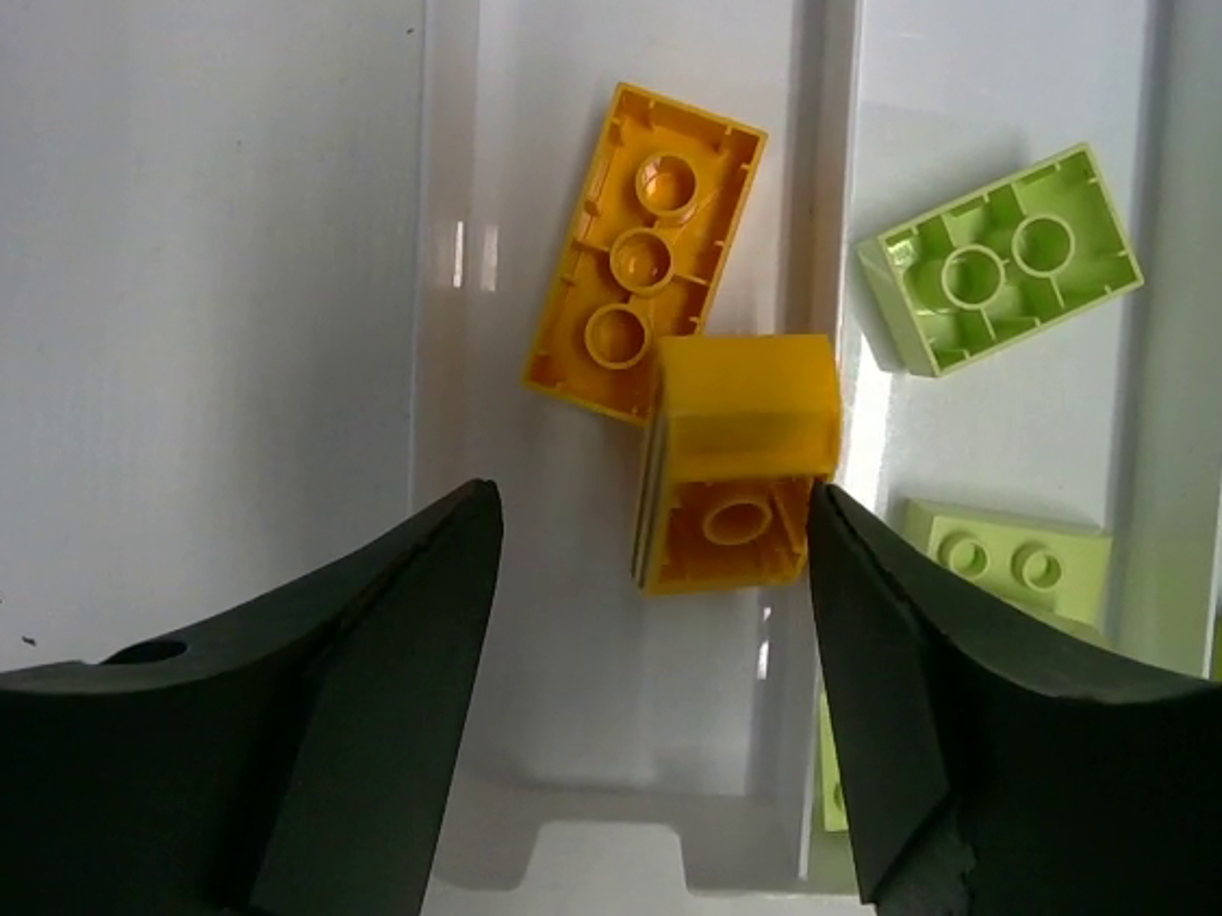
<question>A lid slides in horizontally and hides the green bricks only after hiding the small yellow brick located at <739, 461>. From which side of the image does it enter: left or right?
1. left
2. right</question>
<answer>1</answer>
<question>Suppose two grippers wait at opposite side edges of the image. Which one, right or left, has the longer reach to the green bricks?
1. left
2. right</question>
<answer>1</answer>
